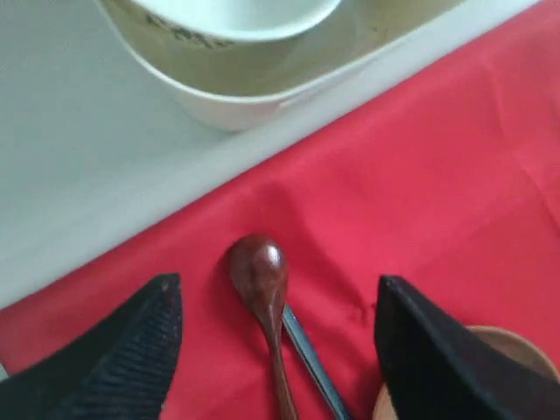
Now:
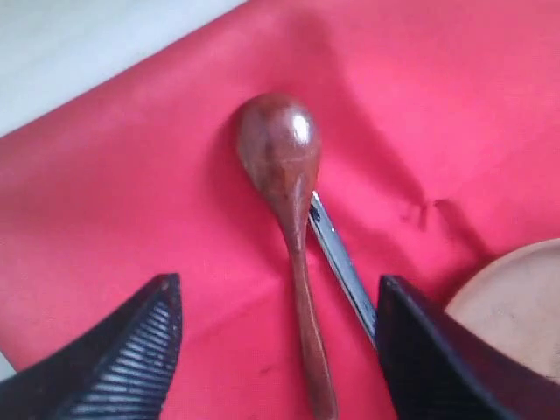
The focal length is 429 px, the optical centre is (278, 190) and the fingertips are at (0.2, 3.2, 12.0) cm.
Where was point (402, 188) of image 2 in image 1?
[348, 297]
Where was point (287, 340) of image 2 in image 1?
[270, 417]
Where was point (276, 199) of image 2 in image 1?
[259, 309]
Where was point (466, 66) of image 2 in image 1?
[384, 210]
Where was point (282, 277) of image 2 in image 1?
[264, 368]
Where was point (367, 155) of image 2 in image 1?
[321, 274]
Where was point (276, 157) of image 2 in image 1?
[257, 278]
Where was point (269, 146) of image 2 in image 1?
[253, 270]
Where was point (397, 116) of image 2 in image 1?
[341, 247]
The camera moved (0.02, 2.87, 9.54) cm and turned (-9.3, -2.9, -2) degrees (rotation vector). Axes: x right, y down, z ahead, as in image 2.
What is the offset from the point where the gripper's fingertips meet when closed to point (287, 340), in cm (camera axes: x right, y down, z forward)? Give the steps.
Same point in image 1: (270, 417)
Lens distortion: small
Corrected for the turn = (270, 417) rotated by (9.3, 2.9, 2) degrees = (285, 334)
Disparity in y = 334 - 340 = -6 px, too small to triangulate
Depth by eye: about 23.2 cm
Right of the camera = (x - centre x) * depth / focal length = (287 - 278) * 23.2 / 429 = 0.5 cm
Down from the camera = (y - centre y) * depth / focal length = (340 - 190) * 23.2 / 429 = 8.1 cm
From the fingertips = (right, down, depth) - fingertips = (0.5, 8.1, 23.2) - (0.2, 3.2, 12.0) = (0.3, 4.9, 11.2) cm
Would the fingertips close on that exact spot? no
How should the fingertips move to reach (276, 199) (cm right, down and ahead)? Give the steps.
Same point in image 1: (259, 309)
Lens distortion: small
Corrected for the turn = (259, 309) rotated by (9.3, 2.9, 2) degrees = (278, 236)
Disparity in y = 236 - 199 = 37 px
Pixels from centre = 236 - 190 = 46 px
Depth = (focal length * move down - pixels from centre * move ahead) / disparity = (429 * 2.87 - 46 * 9.54) / 37 = (1231.23 - 438.84) / 37 = 792.39 / 37 = 21.4 cm
Right of the camera = (x - centre x) * depth / focal length = (276 - 278) * 21.4 / 429 = -0.1 cm
Down from the camera = (y - centre y) * depth / focal length = (199 - 190) * 21.4 / 429 = 0.4 cm
From the fingertips = (right, down, depth) - fingertips = (-0.1, 0.4, 21.4) - (0.2, 3.2, 12.0) = (-0.3, -2.8, 9.4) cm
Would the fingertips close on that exact spot? no
